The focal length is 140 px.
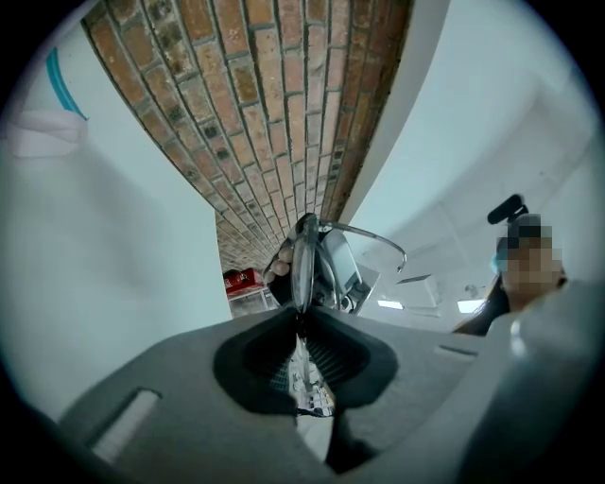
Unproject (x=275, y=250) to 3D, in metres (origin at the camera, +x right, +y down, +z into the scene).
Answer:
(-0.260, 0.077, 1.313)

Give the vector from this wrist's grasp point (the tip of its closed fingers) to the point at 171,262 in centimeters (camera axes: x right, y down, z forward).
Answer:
(-30.2, -0.7, 14.1)

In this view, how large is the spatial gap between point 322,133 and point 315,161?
12.3 cm

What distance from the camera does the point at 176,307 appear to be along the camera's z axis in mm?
224

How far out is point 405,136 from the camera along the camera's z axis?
1.113ft

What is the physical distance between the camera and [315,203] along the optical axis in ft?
2.805

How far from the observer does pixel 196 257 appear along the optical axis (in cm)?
34.9

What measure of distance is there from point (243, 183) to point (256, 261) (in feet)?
3.328

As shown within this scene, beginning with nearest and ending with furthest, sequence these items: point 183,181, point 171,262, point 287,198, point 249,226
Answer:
1. point 171,262
2. point 183,181
3. point 287,198
4. point 249,226

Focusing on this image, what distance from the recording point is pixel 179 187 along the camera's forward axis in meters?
0.325

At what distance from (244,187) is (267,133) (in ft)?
0.756

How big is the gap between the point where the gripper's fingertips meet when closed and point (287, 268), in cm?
5.6

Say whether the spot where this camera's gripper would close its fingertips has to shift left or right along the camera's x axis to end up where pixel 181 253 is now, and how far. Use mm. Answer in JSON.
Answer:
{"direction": "left", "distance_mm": 313}

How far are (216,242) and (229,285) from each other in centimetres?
105.9

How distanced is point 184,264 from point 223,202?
0.330 m

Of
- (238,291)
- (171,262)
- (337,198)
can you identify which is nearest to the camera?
(171,262)

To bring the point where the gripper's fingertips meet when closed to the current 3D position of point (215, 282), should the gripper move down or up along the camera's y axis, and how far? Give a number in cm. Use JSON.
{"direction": "down", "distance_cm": 7.8}

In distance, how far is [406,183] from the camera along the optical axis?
0.663 m

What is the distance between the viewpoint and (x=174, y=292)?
0.766 feet

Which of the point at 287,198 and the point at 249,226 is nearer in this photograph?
the point at 287,198

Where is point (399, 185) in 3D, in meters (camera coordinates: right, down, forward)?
(0.519, -0.304, 0.658)

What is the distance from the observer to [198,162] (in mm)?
338

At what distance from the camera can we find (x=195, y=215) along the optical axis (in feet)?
1.286

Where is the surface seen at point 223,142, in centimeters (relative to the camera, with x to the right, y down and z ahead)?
(-22.6, -28.2, 32.5)

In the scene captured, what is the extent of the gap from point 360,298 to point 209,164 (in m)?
0.520

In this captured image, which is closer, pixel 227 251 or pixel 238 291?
pixel 227 251

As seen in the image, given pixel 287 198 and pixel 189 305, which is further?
pixel 287 198
